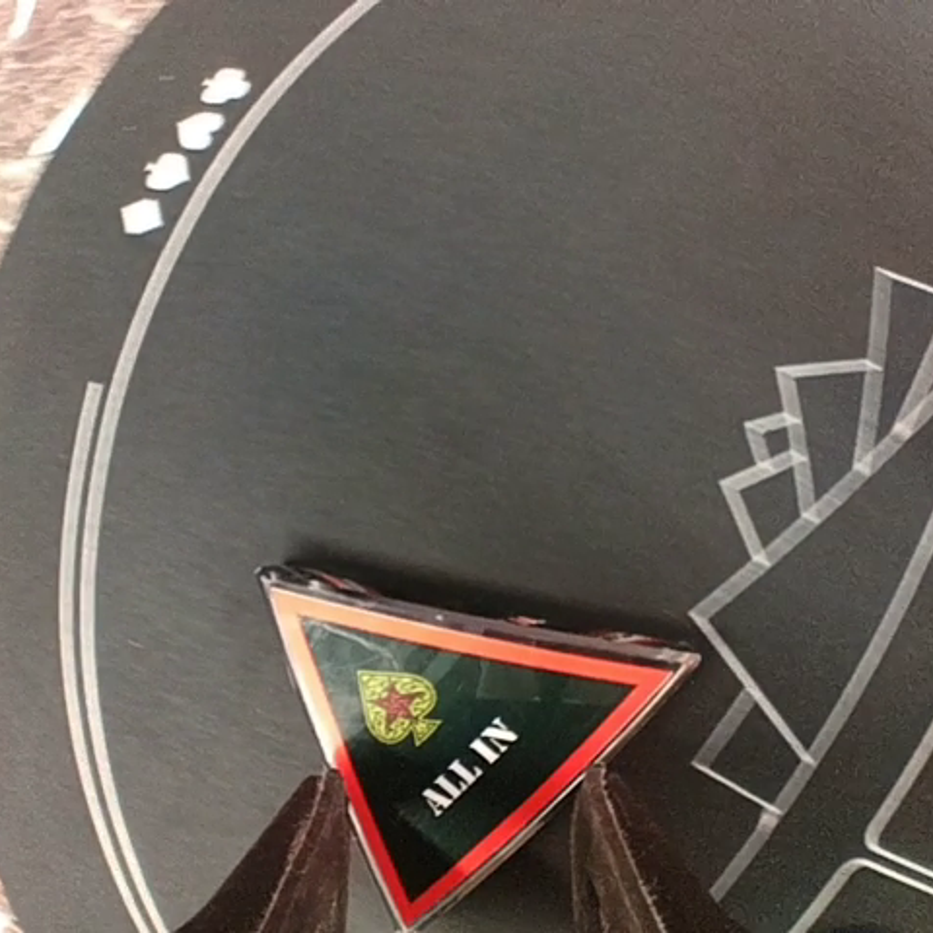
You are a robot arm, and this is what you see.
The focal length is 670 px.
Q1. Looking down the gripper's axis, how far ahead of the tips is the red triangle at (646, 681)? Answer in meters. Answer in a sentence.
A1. Looking down the gripper's axis, the fingertips are behind the red triangle at (646, 681) by 0.006 meters.

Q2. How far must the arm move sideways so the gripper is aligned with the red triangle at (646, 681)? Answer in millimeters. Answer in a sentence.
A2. Centering the tool tip on the red triangle at (646, 681) calls for a sideways translation of 27 millimeters right.

